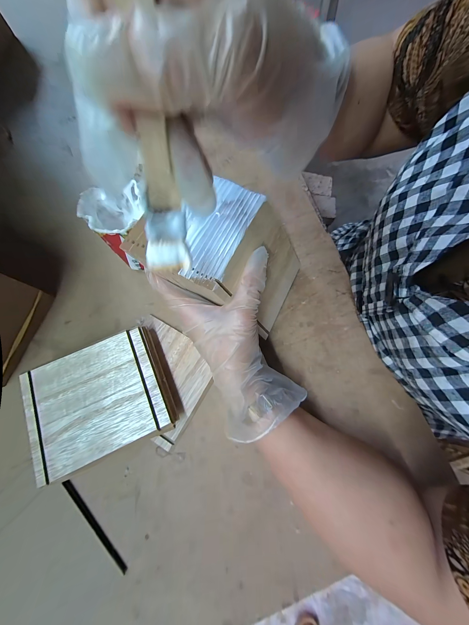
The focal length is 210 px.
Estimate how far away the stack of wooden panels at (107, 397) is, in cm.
21.8
